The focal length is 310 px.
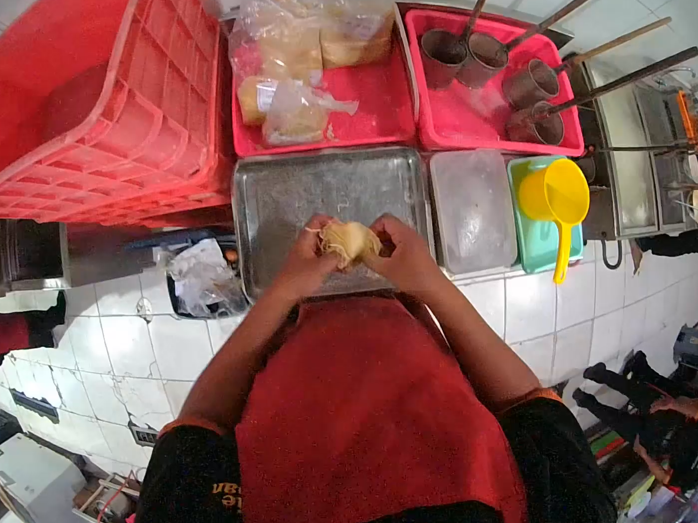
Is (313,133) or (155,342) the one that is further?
(155,342)

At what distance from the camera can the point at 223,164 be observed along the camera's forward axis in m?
0.597

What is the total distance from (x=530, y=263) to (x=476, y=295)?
3.052 ft

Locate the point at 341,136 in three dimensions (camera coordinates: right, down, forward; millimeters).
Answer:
(-15, -256, 597)

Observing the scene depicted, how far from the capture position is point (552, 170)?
0.521m

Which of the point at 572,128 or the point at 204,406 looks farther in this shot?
the point at 572,128

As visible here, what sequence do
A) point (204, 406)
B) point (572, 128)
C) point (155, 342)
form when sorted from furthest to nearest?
point (155, 342)
point (572, 128)
point (204, 406)

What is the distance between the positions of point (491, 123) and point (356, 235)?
0.461 meters

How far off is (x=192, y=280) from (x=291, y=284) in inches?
27.87

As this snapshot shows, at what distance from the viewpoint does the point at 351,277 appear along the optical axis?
61.7cm

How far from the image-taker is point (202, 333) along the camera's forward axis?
1.475 metres

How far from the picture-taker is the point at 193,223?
1126 millimetres

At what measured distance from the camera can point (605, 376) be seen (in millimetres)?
1713

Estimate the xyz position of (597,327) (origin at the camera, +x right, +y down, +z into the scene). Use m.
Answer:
(1.767, 0.482, 1.625)

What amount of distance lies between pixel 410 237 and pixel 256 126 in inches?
14.76

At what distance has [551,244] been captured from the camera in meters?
0.648

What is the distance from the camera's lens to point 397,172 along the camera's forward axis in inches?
23.92

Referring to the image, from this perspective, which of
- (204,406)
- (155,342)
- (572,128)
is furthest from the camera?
(155,342)

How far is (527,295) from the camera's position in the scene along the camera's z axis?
5.041 feet

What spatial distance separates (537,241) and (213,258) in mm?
985

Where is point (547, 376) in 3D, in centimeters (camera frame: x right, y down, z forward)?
(133.6, 78.1, 165.2)

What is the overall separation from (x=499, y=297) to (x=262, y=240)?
136.8cm
